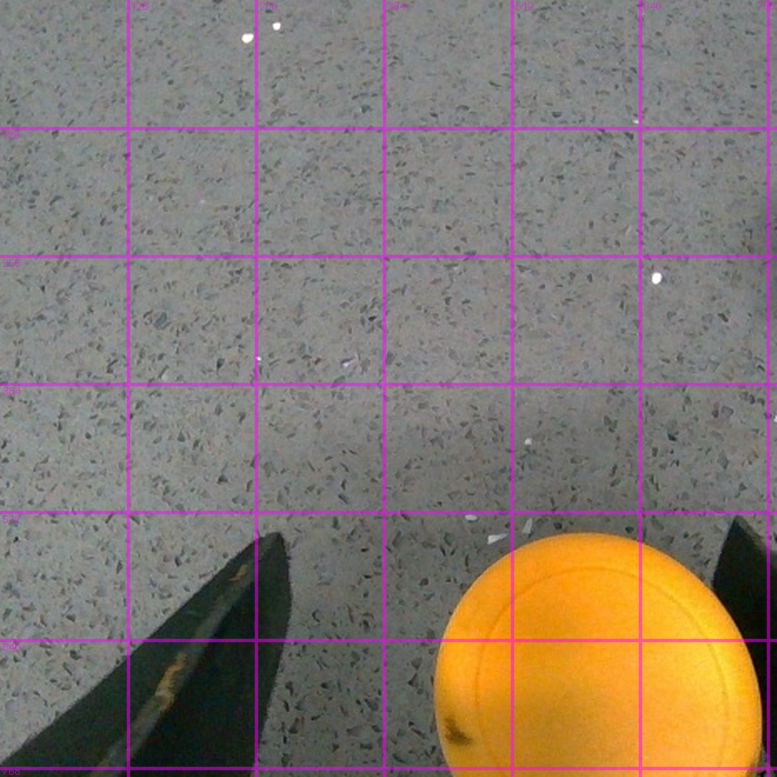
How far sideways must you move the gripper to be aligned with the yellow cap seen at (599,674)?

right: 0.009 m

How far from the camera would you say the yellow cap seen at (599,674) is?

0.075 m

